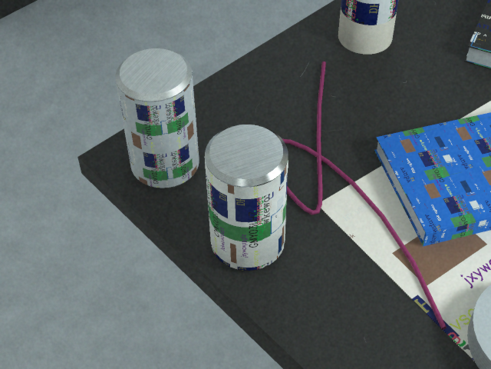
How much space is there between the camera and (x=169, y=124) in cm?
72.7

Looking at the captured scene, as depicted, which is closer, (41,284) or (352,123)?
(352,123)

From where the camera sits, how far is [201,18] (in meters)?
2.319

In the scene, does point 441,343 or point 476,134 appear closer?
point 441,343

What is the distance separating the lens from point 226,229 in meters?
0.691

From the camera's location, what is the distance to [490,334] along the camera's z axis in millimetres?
662

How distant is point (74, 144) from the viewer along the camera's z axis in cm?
201.9

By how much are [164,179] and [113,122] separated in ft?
4.324

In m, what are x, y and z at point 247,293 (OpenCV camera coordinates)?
(0.002, 0.093, 0.719)

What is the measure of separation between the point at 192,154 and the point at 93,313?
1.018 m

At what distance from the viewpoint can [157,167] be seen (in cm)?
76.7

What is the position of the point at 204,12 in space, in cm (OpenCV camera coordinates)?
(-11.4, -47.7, 233.6)

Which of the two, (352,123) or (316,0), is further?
(316,0)

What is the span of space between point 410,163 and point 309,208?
4.15 inches

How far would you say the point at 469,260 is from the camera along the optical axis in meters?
0.737

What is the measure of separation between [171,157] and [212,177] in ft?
0.372

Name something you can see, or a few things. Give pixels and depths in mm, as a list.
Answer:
- can [247, 195]: 650 mm

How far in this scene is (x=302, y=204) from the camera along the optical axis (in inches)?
30.46
